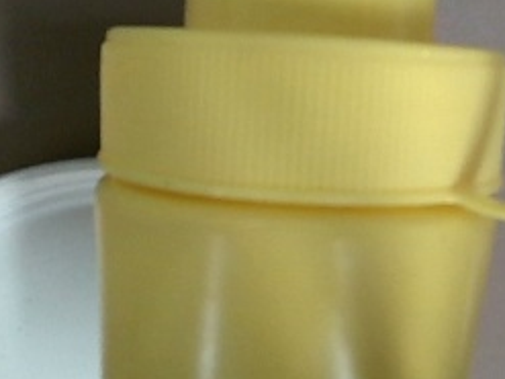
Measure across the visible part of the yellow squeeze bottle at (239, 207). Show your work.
Real size ~ 4.0 cm
Edges: (98, 203), (474, 214)
Size in pixels = sqrt((474 - 98)**2 + (214 - 203)**2) = 376 px
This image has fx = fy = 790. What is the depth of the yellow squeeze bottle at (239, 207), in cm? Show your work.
Distance = focal length * real size / size in pixels = 790 * 4.0 / 376 = 8.4 cm
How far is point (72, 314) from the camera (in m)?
0.273
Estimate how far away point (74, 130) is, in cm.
24.7
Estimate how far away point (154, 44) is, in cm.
7.8
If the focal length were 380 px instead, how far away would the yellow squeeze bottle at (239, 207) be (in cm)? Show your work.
Distance = focal length * real size / size in pixels = 380 * 4.0 / 376 = 4.0 cm
